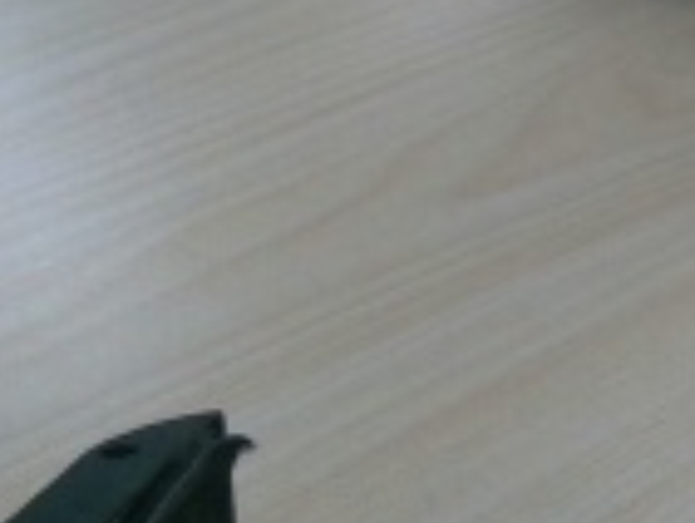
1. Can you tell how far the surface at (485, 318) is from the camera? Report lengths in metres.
0.208
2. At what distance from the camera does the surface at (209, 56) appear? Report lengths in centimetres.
30.2
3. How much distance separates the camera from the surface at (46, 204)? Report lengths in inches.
10.1
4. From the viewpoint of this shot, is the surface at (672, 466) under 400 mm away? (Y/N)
Y.
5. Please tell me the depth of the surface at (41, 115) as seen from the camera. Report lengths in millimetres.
288
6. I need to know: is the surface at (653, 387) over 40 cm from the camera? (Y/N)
N.
